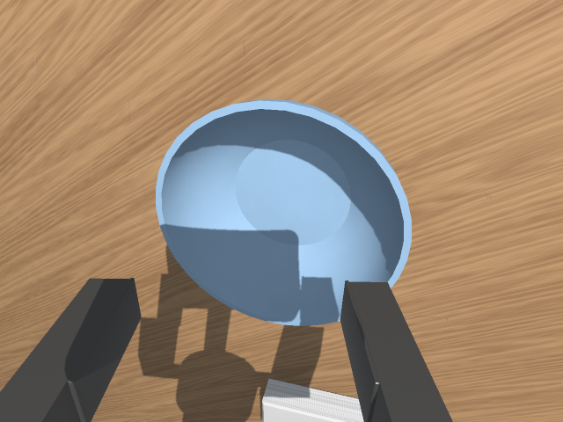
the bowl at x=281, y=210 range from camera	19.2 centimeters
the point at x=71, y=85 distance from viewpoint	18.9 centimeters
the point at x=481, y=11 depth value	13.2 centimeters
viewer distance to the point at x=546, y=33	13.1 centimeters
